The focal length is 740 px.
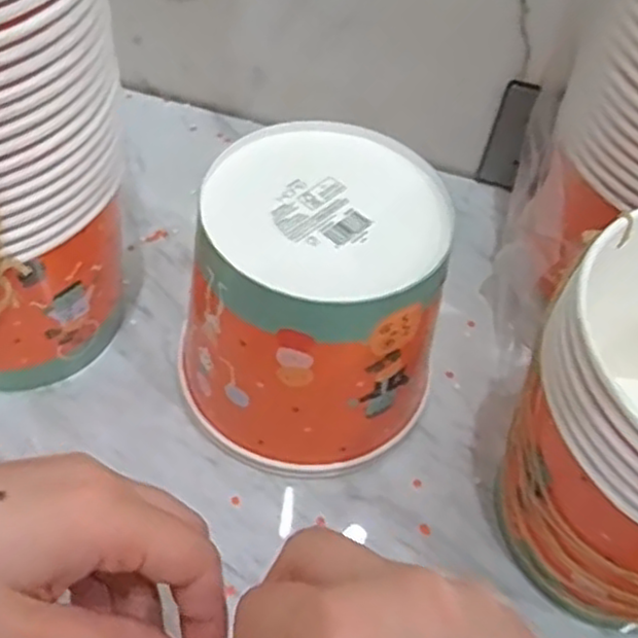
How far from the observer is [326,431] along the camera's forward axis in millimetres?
412

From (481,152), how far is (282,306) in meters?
0.316

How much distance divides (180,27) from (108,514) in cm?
46.2

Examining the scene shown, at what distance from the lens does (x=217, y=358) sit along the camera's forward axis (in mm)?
396

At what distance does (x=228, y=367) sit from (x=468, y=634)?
232 mm

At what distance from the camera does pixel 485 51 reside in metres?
0.534

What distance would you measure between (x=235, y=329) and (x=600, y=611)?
0.233 meters

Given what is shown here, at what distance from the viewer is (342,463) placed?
438 millimetres

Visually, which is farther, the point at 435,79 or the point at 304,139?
the point at 435,79

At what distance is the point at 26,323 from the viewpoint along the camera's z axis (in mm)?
396

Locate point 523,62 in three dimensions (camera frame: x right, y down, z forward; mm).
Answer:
(144, -181, 528)

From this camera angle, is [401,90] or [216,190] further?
[401,90]

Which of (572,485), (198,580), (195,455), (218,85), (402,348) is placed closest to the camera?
(198,580)

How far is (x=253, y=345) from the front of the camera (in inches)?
14.57

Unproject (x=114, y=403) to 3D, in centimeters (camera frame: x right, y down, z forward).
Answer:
(-12.8, 5.3, 45.7)

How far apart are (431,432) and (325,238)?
0.158 m

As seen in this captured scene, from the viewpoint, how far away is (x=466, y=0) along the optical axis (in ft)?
1.676

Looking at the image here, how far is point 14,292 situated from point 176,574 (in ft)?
0.586

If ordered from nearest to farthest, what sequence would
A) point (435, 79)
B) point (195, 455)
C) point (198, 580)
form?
point (198, 580)
point (195, 455)
point (435, 79)

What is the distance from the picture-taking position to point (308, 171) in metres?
0.404

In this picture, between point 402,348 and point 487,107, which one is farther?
point 487,107

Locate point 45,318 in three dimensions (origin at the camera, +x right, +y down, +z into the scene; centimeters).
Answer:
(-15.1, 0.0, 40.2)

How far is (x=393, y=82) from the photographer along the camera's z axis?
0.574 metres
